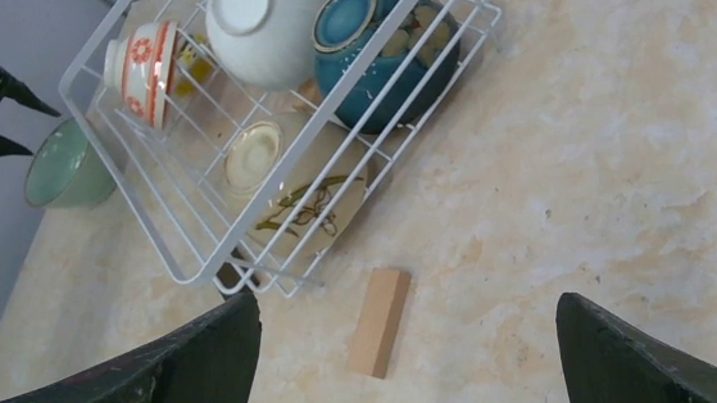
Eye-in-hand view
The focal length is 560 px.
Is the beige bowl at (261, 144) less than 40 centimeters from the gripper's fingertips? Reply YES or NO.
YES
